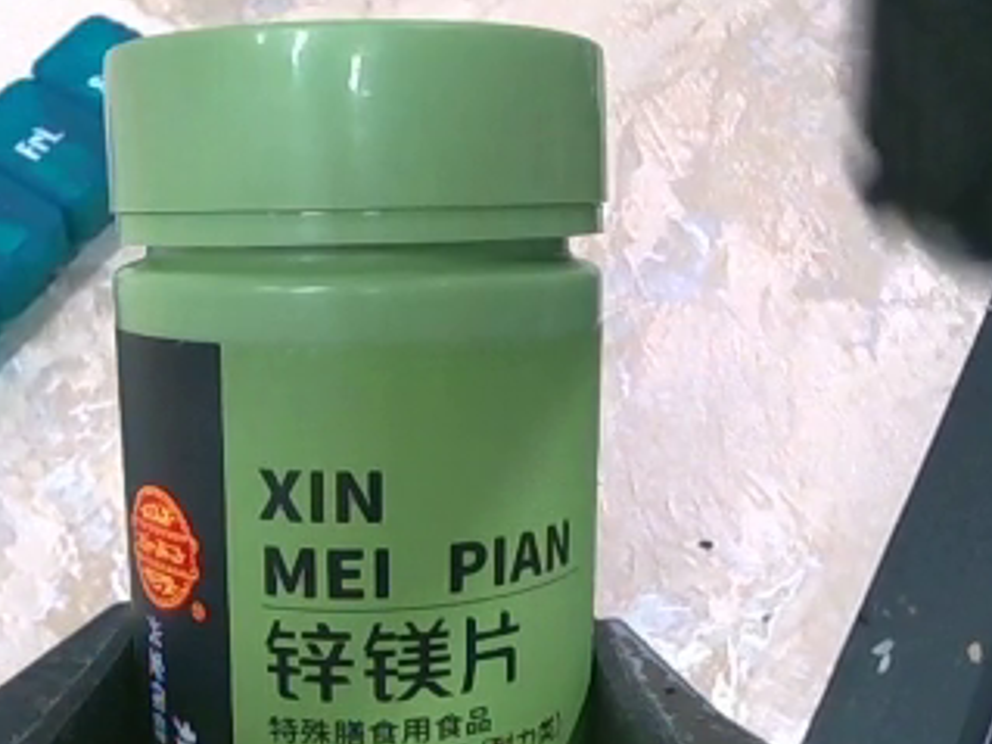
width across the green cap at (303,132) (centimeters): 1.8
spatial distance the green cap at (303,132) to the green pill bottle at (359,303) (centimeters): 1.4
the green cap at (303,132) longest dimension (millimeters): 44
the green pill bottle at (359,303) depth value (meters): 0.100
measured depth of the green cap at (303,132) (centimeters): 9.8
